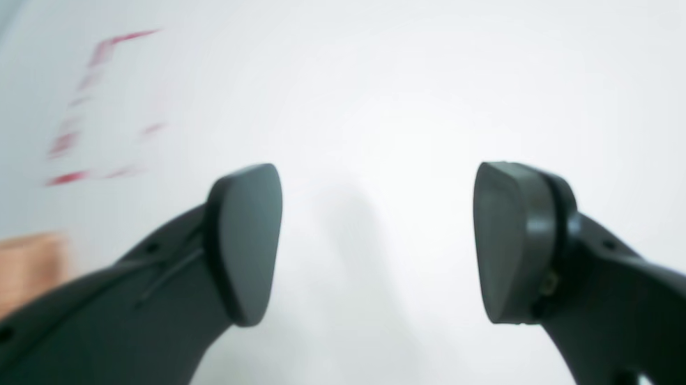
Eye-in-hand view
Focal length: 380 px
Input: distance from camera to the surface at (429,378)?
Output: 17.4 centimetres
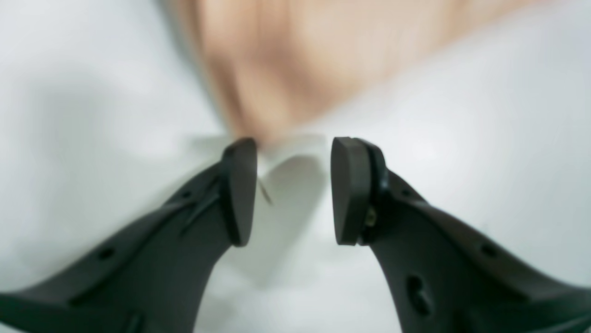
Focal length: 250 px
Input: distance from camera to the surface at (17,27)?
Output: 12.9 centimetres
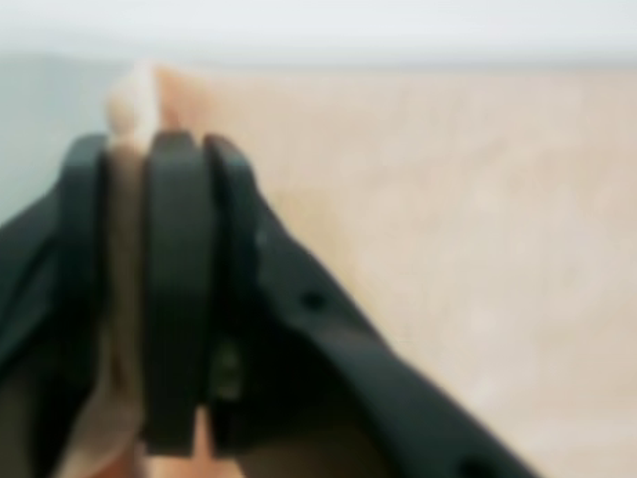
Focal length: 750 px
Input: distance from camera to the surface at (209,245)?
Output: 9.1 centimetres
